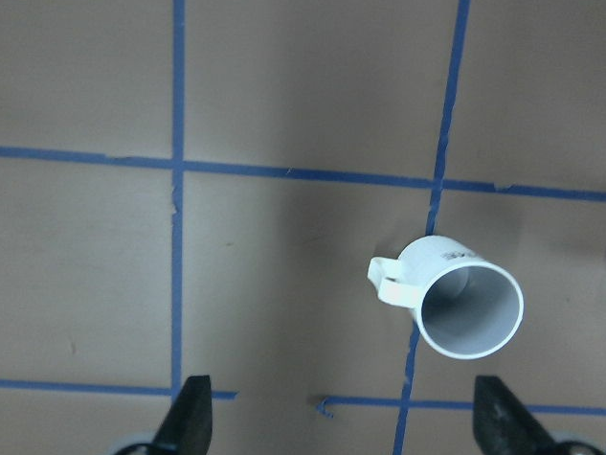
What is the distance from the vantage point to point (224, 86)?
39.3 cm

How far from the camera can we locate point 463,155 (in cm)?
41.5

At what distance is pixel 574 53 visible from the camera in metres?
0.396

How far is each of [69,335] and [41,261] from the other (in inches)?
3.15

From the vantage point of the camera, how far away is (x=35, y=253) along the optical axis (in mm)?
422

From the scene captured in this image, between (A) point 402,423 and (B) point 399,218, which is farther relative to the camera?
(A) point 402,423

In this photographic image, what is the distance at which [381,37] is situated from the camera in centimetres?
38.8

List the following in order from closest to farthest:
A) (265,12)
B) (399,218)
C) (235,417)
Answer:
(265,12) → (399,218) → (235,417)

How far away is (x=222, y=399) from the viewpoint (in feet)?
1.529

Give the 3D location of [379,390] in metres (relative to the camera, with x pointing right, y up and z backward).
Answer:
(0.081, -0.173, -0.470)

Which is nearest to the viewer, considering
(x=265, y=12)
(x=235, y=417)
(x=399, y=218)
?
(x=265, y=12)

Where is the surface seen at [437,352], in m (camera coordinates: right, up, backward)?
(0.141, -0.131, -0.462)

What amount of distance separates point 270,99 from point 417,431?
0.381m

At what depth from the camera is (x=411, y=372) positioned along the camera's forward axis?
46.6 centimetres

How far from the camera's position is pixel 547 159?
418mm

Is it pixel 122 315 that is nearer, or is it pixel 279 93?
pixel 279 93

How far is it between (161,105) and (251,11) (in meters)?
0.113

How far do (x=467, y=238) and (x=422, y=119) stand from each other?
12.4cm

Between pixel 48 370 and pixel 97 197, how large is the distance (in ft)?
0.624

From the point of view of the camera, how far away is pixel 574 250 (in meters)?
0.440

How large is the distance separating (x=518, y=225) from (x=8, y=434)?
0.568 m

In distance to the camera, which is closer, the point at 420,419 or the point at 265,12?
the point at 265,12

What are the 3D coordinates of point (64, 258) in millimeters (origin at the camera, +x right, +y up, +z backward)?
(-227, -29, -424)
